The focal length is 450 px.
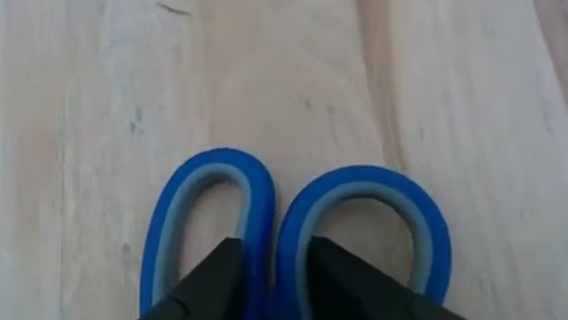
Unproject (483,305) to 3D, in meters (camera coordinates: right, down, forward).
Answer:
(0.044, 0.033, 0.104)

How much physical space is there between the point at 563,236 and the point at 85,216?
0.378 ft

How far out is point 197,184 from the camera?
0.111 meters

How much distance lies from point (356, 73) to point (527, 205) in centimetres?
5.1

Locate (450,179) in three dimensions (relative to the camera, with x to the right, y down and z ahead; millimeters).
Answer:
(39, 5, 112)

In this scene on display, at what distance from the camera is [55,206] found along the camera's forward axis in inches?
4.50

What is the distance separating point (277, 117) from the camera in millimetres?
116

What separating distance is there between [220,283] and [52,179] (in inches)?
2.65

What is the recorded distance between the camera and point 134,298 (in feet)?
0.351

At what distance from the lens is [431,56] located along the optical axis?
120 millimetres

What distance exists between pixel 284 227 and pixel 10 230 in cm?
7.6

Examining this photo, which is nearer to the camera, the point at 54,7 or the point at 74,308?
the point at 74,308

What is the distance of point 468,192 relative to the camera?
11.1cm

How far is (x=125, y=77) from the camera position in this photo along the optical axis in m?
0.122

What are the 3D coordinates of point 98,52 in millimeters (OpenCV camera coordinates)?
(-54, -31, 125)

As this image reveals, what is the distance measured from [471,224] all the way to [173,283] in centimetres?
7.2

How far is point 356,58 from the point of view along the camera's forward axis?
12.0cm

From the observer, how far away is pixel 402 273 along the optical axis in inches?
4.20
